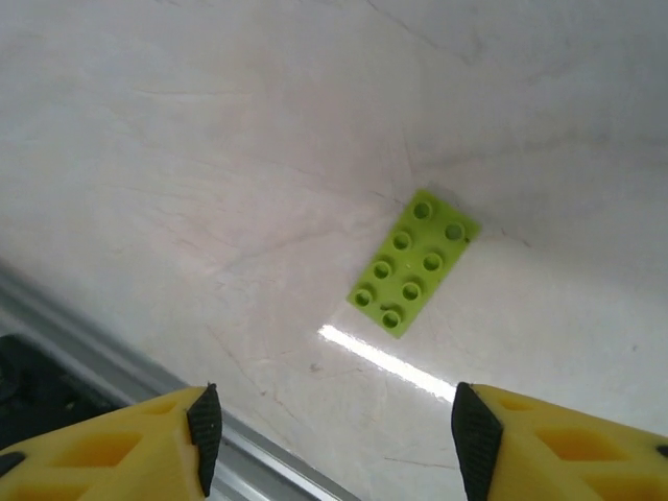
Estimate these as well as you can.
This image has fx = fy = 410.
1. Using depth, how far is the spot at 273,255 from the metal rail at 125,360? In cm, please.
Around 14.0 cm.
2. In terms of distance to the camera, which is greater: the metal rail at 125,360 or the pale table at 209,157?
Looks like the metal rail.
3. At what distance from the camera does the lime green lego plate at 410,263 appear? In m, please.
It's roughly 0.184 m from the lens.
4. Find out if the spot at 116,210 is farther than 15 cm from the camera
Yes.
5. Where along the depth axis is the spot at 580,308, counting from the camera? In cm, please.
It's 16.7 cm away.
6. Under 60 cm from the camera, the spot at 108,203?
Yes.
